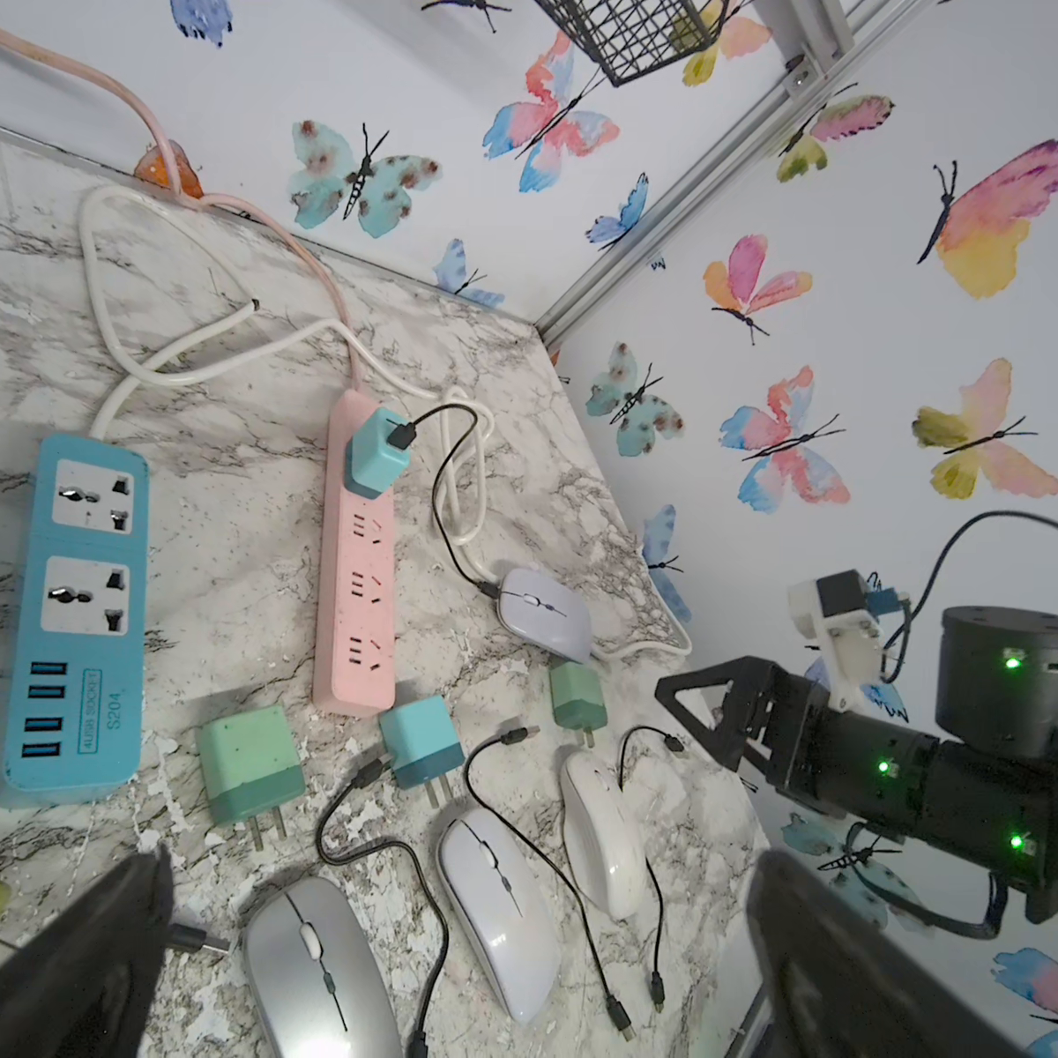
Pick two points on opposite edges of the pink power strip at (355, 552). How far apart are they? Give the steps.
Real span ≈ 4.8 cm
Edge pixels: (322, 551), (393, 554)
Span in pixels = √((393 - 322)² + (554 - 551)²) = 71 px
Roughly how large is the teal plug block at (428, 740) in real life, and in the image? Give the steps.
Real span ≈ 4.4 cm
Edge pixels: (390, 753), (456, 731)
Span in pixels = √((456 - 390)² + (753 - 731)²) = 70 px
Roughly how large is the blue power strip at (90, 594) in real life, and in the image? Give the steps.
Real span ≈ 15.9 cm
Edge pixels: (60, 803), (112, 446)
Span in pixels = √((112 - 60)² + (803 - 446)²) = 361 px
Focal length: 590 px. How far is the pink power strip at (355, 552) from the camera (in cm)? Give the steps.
Distance from the camera = focal length · real span / span in pixels = 590 · 4.8 / 71 = 39.9 cm
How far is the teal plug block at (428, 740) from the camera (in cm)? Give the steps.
Distance from the camera = focal length · real span / span in pixels = 590 · 4.4 / 70 = 37.1 cm
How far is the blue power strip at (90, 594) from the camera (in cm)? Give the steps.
Distance from the camera = focal length · real span / span in pixels = 590 · 15.9 / 361 = 26.0 cm
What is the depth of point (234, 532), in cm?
37.1
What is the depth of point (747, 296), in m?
0.70
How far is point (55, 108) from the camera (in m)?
0.40
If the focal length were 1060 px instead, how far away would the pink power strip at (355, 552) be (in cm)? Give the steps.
Distance from the camera = focal length · real span / span in pixels = 1060 · 4.8 / 71 = 71.7 cm
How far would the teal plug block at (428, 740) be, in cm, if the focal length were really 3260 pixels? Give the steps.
Distance from the camera = focal length · real span / span in pixels = 3260 · 4.4 / 70 = 204.9 cm
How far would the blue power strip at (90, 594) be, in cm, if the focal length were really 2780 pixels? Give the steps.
Distance from the camera = focal length · real span / span in pixels = 2780 · 15.9 / 361 = 122.4 cm
